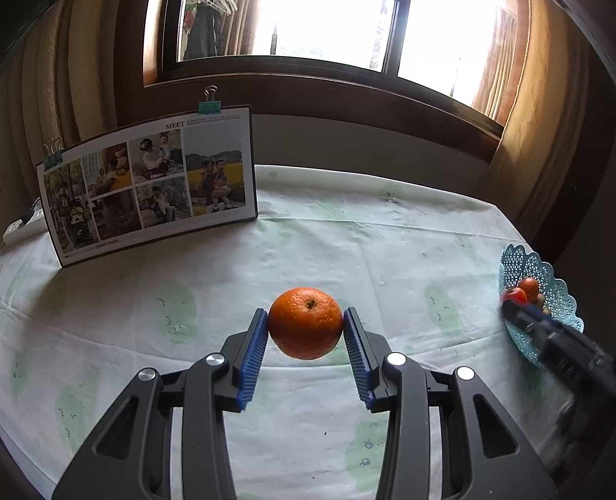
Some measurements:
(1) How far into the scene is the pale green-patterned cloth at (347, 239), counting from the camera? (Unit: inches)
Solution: About 11.5 inches.
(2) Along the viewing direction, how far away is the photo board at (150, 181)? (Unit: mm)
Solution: About 219 millimeters.
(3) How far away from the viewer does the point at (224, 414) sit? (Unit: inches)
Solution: About 5.4 inches.
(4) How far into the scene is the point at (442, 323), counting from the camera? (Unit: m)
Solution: About 0.217 meters.
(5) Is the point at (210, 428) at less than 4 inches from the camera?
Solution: Yep.
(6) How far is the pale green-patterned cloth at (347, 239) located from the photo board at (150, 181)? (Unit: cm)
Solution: About 24.8 centimeters.
